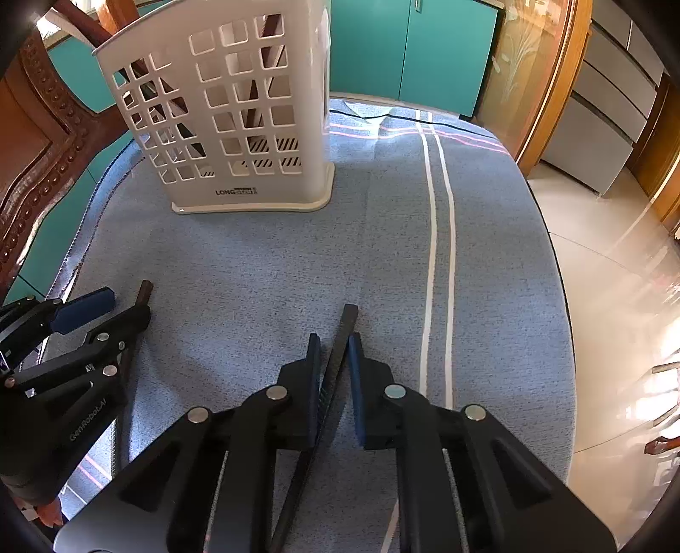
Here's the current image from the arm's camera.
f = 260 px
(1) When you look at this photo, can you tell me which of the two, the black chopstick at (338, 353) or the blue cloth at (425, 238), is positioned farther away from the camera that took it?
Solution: blue cloth
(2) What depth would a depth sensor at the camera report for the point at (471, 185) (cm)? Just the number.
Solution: 17.3
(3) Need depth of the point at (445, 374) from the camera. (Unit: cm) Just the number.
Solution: 11.5
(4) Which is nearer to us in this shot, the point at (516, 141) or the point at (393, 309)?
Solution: point at (393, 309)
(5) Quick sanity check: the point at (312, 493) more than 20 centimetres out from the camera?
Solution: nope
